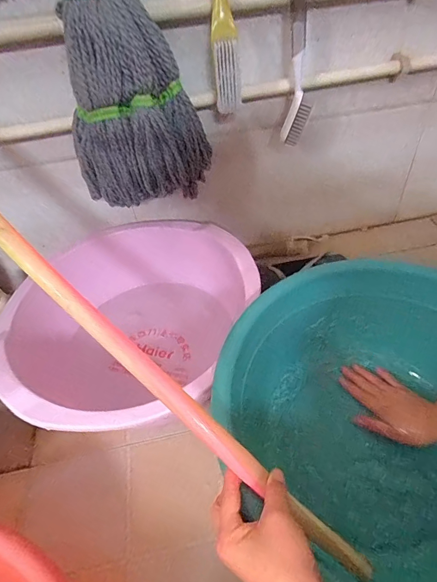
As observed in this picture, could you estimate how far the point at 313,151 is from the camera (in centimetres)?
69.4

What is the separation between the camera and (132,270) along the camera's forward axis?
2.374 feet

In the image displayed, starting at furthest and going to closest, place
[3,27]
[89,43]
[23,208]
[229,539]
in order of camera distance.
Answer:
[23,208] > [3,27] > [89,43] > [229,539]

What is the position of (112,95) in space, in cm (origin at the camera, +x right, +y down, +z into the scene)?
(-13.0, -24.2, 44.8)

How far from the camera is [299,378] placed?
59.3 centimetres

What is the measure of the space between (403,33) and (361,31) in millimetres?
71

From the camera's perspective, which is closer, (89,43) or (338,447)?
(89,43)

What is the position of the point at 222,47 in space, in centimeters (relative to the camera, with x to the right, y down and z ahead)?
(0.6, -31.7, 46.4)

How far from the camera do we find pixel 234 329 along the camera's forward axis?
495 mm

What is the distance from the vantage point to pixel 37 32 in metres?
0.469

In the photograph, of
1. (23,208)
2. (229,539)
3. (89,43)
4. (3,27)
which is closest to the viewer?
(229,539)

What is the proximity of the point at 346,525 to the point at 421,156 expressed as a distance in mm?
752

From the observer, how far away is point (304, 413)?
0.558 m

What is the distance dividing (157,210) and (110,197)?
187mm

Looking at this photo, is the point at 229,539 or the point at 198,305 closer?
the point at 229,539

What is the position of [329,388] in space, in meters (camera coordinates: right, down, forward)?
(0.190, 0.165, 0.585)

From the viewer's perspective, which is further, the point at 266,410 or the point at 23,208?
the point at 23,208

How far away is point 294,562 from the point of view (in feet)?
0.850

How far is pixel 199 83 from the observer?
552mm

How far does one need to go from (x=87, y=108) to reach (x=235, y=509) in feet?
1.602

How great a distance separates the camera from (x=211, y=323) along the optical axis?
0.678 m

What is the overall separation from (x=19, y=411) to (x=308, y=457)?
1.287ft

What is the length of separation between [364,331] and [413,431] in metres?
0.169
